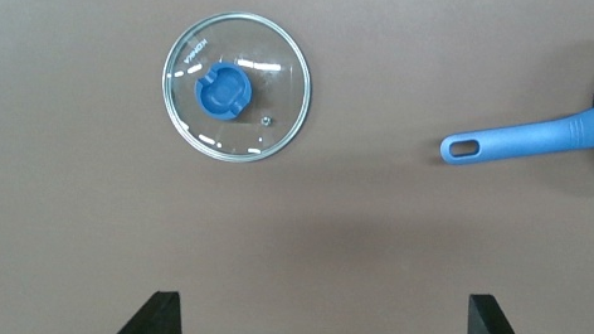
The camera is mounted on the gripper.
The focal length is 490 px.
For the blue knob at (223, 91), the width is 59 millimetres.
